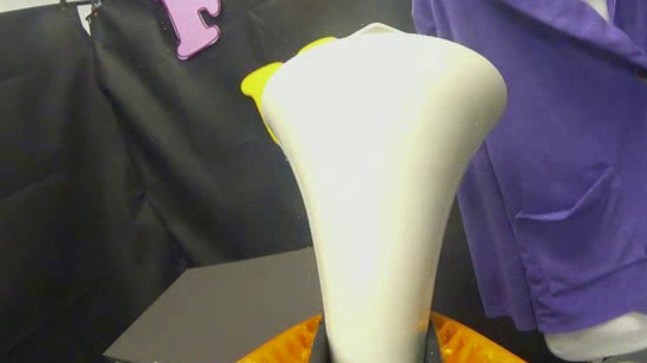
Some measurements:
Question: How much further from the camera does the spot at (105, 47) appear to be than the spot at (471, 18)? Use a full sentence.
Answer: The front-to-back separation from the spot at (471, 18) back to the spot at (105, 47) is 31.3in.

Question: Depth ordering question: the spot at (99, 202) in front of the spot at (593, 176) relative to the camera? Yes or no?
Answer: no

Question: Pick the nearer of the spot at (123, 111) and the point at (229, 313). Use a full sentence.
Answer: Comparing how far the spot at (123, 111) and the point at (229, 313) are from the camera, the nearer is the point at (229, 313).

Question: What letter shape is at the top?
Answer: It looks like a letter F.

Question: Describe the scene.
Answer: A large, pale, flared object fills the middle of the view, with something orange beneath it and a flat grey surface to the left. Behind it hangs dark fabric, with a pink letter at the top and a yellow object partly hidden. A garment with a pocket hangs on the right.

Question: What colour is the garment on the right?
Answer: Purple

